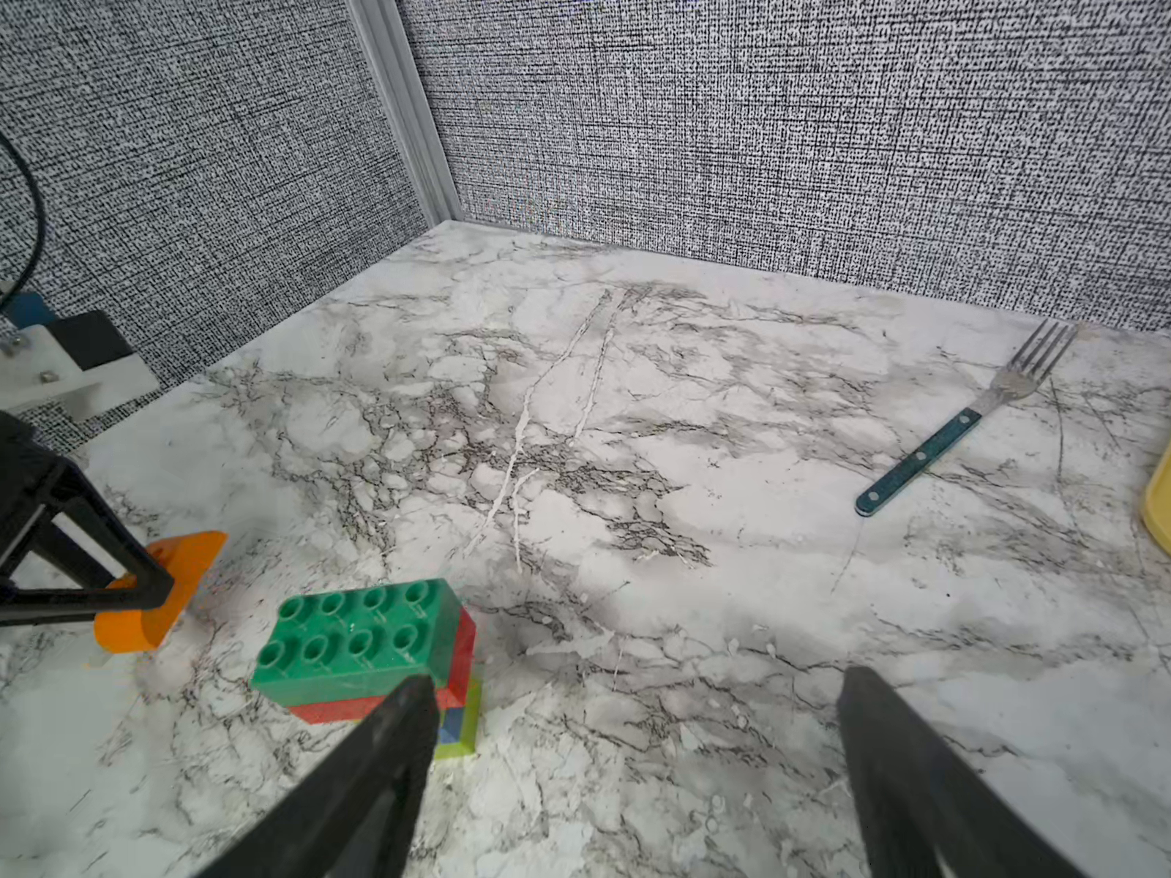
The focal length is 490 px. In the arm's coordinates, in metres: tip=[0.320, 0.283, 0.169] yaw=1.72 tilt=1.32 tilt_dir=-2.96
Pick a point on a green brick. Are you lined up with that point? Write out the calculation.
Green brick: pixel (352, 642)
Going straight down, the gripper lands at: (683, 876)
Offset right in the picture ≈ -0.109 m
Offset up in the picture ≈ 0.046 m
Picture right, in the arm's axes = (cos(yaw), sin(yaw)) = (cos(1.72), sin(1.72)) = (-0.149, 0.989)
Picture up, in the arm's axes = (-sin(yaw), cos(yaw)) = (-0.989, -0.149)
Move = offset right × picture right + offset up × picture up = -0.109 × (-0.149, 0.989) + 0.046 × (-0.989, -0.149) = (-0.029, -0.115) m
New position = tip + move = (0.320, 0.283) + (-0.029, -0.115) = (0.291, 0.168) m
Length of the move = √((-0.029)² + (-0.115)²) = 0.119 m
Lined up (within 0.02 m)? 0.119 ≥ 0.02, so no
